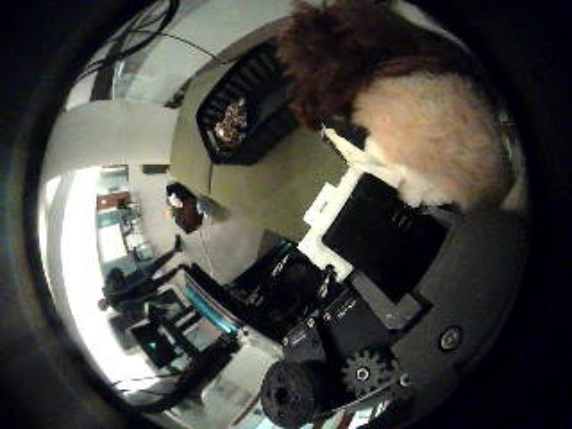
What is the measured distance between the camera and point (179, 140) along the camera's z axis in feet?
2.291

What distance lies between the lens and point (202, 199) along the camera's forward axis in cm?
140.3

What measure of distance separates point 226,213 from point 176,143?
0.776m

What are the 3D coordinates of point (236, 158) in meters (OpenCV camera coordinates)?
(-0.134, -0.153, 0.359)

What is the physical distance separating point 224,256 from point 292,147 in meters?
1.416

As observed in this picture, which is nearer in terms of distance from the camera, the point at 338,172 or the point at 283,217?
the point at 338,172

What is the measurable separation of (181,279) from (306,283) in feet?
10.414

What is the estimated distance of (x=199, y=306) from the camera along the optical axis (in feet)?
1.119

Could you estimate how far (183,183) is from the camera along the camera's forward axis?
0.730m

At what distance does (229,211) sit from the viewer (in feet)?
4.122

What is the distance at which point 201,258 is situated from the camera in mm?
1642

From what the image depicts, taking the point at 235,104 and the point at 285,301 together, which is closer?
the point at 235,104

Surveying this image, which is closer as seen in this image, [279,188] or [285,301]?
[279,188]

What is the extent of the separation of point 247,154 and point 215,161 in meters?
0.103

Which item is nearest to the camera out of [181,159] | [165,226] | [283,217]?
[283,217]

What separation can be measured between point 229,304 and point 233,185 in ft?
1.440

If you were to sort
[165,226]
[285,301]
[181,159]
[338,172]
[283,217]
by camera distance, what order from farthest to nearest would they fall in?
[165,226], [181,159], [285,301], [283,217], [338,172]

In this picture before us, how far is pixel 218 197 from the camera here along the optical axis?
59.6 centimetres

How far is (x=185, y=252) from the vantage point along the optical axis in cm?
185.7

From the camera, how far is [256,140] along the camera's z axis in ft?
1.085

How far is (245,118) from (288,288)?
2.577 feet

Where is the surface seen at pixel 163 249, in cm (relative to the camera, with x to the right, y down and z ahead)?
(-298.0, 94.9, 253.7)

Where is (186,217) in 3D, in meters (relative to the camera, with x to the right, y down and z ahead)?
(-0.880, 0.054, 1.056)
